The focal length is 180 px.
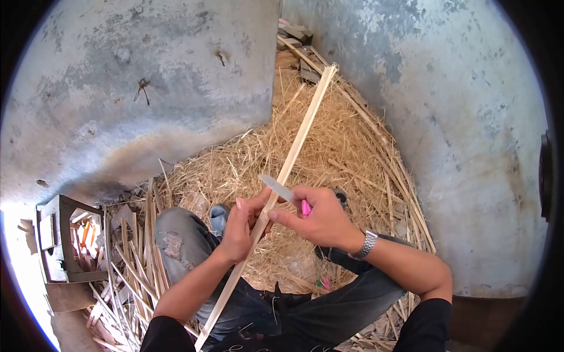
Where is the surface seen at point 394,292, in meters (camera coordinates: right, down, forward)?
(0.255, 0.251, 0.266)

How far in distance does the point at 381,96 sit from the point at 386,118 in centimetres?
13.8

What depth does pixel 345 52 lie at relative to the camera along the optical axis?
0.973m

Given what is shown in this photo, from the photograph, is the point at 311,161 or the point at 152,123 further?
the point at 311,161

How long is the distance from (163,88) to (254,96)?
355 millimetres

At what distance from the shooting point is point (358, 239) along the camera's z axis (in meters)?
0.244

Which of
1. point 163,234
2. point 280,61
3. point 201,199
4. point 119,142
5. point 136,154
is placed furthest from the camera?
point 280,61

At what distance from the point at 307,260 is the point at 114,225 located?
40.71 inches

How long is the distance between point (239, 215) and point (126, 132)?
1.916 ft

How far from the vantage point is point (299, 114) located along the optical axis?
2.838 ft

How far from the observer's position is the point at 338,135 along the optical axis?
869 millimetres

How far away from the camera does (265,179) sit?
261 millimetres

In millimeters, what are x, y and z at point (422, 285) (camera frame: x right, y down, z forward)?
(257, 191, 195)

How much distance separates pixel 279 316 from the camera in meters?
0.409

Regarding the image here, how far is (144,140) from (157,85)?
271 millimetres

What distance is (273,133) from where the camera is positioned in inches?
32.49

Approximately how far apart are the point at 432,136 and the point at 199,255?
3.492ft

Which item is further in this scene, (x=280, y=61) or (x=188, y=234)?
(x=280, y=61)

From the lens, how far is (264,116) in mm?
815

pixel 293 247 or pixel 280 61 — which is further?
pixel 280 61

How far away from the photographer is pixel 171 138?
67.0 cm

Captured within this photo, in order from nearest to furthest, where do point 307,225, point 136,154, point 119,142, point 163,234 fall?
point 307,225 < point 163,234 < point 119,142 < point 136,154

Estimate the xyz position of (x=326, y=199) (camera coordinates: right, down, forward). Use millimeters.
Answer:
(77, 35, 267)
